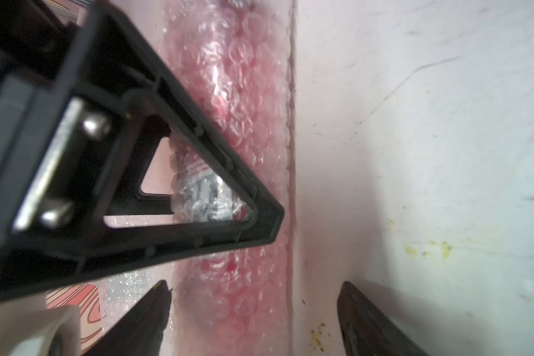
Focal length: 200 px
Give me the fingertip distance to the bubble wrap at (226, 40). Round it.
11 centimeters

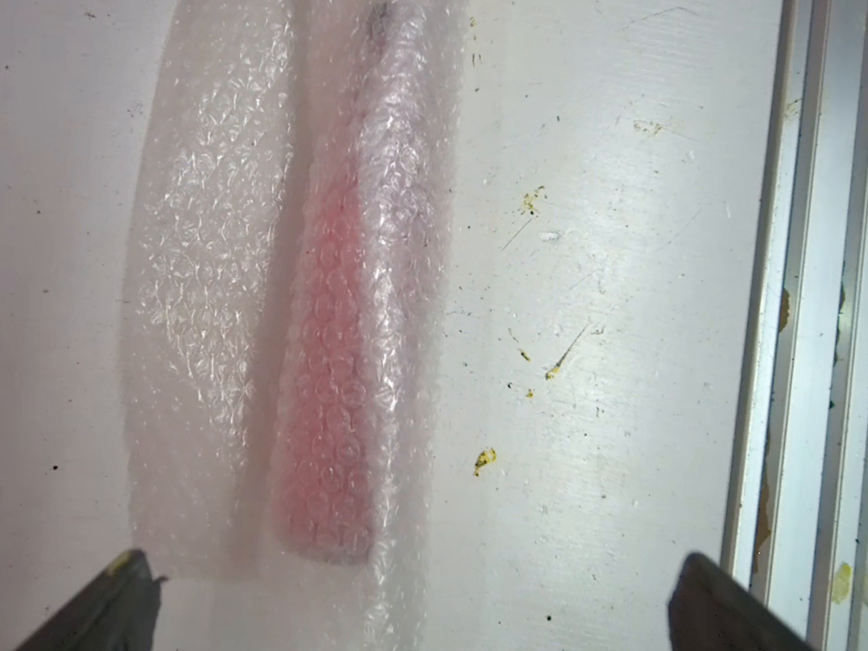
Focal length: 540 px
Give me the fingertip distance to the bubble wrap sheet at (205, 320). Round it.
19 centimeters

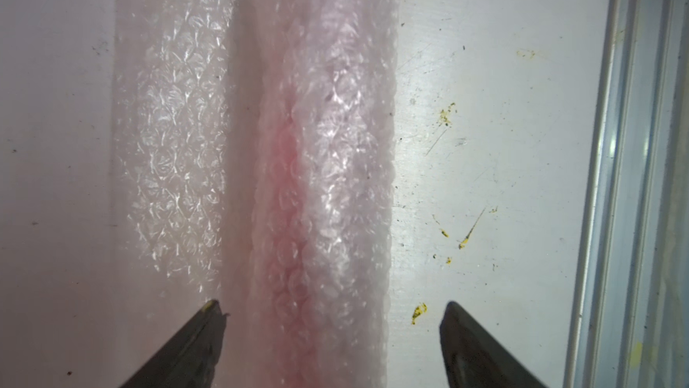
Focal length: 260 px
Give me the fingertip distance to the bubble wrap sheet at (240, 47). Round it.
13 centimeters

